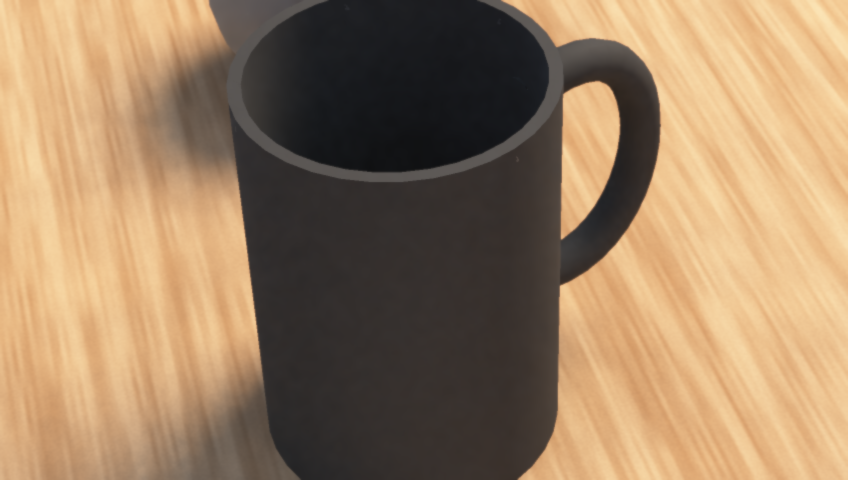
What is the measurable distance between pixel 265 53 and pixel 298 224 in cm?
4.6

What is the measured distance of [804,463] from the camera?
1.478 ft

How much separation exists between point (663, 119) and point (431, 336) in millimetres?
169

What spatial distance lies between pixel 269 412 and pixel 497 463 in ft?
0.18

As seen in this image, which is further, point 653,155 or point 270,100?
point 653,155

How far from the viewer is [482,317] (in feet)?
1.34

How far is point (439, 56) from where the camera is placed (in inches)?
17.28

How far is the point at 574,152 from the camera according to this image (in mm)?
541

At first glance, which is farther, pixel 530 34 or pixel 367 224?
pixel 530 34

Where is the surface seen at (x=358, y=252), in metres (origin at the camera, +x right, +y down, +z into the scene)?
(-0.013, 0.003, 0.391)

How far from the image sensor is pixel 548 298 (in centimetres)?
42.6

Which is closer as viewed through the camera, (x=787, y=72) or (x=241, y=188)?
(x=241, y=188)

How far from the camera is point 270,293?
417mm

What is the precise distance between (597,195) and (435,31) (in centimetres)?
10.8

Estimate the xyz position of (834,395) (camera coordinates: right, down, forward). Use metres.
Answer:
(0.100, 0.038, 0.467)

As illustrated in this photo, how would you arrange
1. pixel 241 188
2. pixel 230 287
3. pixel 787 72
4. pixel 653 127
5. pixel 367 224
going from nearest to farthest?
pixel 367 224
pixel 241 188
pixel 653 127
pixel 230 287
pixel 787 72

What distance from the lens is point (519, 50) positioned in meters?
0.42

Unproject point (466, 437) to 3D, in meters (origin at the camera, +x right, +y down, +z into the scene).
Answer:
(0.009, 0.044, 0.429)

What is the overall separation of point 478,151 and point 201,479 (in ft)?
0.33

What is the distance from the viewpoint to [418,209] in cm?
38.2

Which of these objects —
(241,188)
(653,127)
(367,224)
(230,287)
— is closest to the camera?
(367,224)

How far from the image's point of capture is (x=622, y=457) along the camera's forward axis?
1.489ft

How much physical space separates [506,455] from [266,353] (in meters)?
0.06
